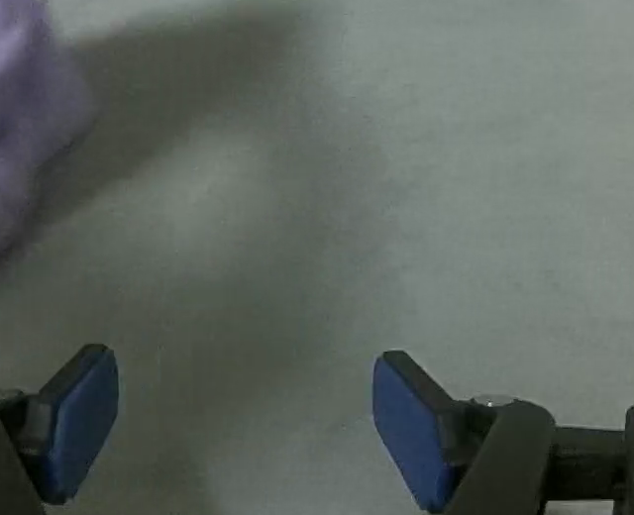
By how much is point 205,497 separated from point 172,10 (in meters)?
0.213

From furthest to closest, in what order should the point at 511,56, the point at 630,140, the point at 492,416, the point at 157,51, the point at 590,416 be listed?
the point at 157,51 > the point at 511,56 > the point at 630,140 > the point at 590,416 > the point at 492,416

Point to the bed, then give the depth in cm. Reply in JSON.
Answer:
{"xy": [435, 121], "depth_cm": 22.3}

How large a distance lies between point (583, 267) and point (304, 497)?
89 mm

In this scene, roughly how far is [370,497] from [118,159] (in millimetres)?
152

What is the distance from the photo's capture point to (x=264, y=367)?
19.0 centimetres

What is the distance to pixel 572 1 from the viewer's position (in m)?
0.237

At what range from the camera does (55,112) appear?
0.830 ft

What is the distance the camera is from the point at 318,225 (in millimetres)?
212

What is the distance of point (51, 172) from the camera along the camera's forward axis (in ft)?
0.852

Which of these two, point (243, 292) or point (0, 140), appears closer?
point (243, 292)

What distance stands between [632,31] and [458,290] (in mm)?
112

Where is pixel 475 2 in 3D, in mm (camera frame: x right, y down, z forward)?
(58, -90, 249)

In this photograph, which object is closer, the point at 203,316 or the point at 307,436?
the point at 307,436

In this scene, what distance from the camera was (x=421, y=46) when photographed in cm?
24.5

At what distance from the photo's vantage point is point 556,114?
211 mm

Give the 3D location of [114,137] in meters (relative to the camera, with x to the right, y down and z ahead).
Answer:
(-0.074, -0.044, 0.261)

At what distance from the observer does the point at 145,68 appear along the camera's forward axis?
281 mm
